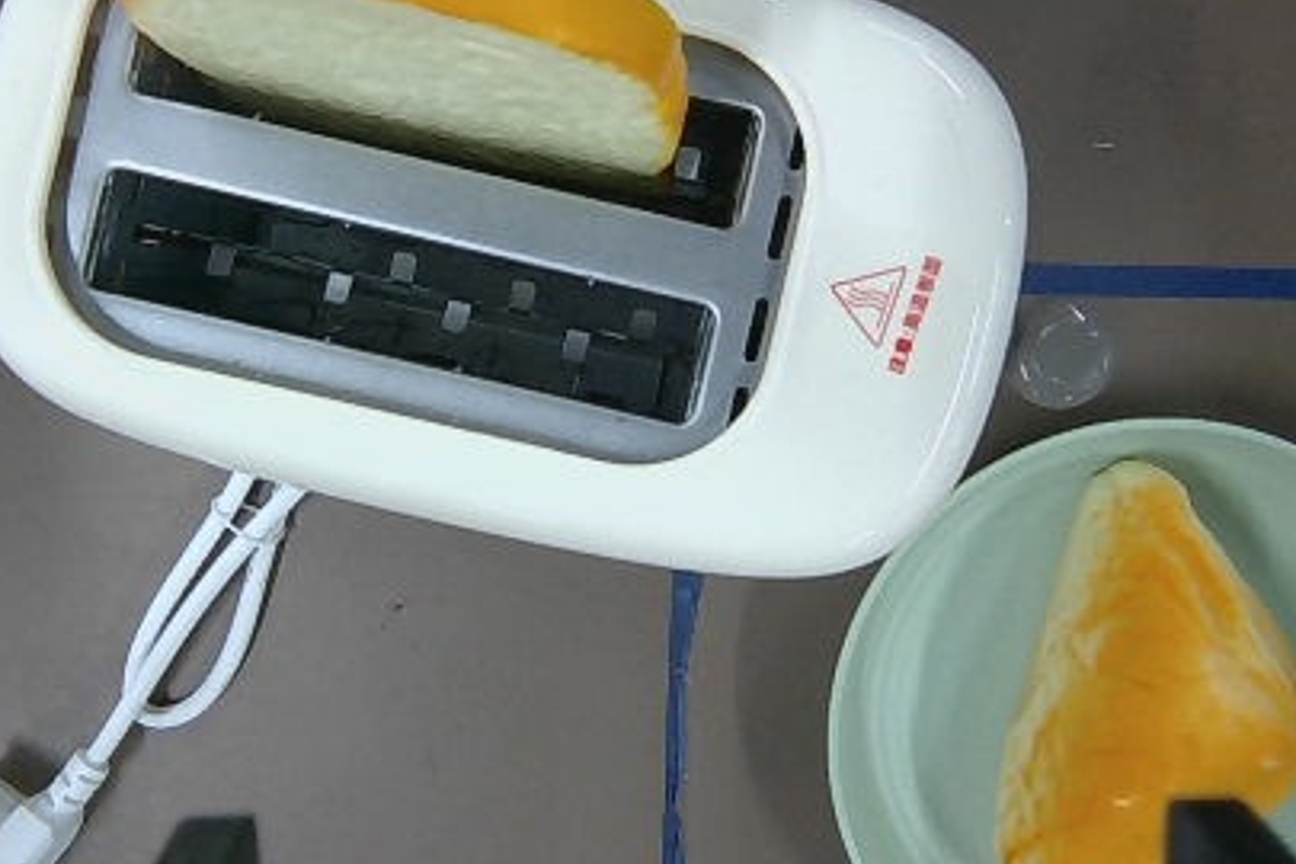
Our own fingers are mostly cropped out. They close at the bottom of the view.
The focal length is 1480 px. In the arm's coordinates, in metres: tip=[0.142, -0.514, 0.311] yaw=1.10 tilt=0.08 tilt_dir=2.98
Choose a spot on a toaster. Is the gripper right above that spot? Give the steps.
Toaster: pixel (718, 366)
Going straight down, the gripper lands at: (670, 567)
Gap right in the picture ≈ 0.010 m
Gap up in the picture ≈ 0.042 m
Picture right, in the arm's axes = (cos(yaw), sin(yaw)) = (cos(1.10), sin(1.10)) = (0.454, 0.891)
Picture up, in the arm's axes = (-sin(yaw), cos(yaw)) = (-0.891, 0.454)
Move = gap right × picture right + gap up × picture up = 0.010 × (0.454, 0.891) + 0.042 × (-0.891, 0.454) = (-0.033, 0.028) m
Target = tip + move = (0.142, -0.514) + (-0.033, 0.028) = (0.109, -0.486) m
Length of the move = √((-0.033)² + 0.028²) = 0.043 m
Lined up (within 0.02 m)? 0.043 ≥ 0.02, so no
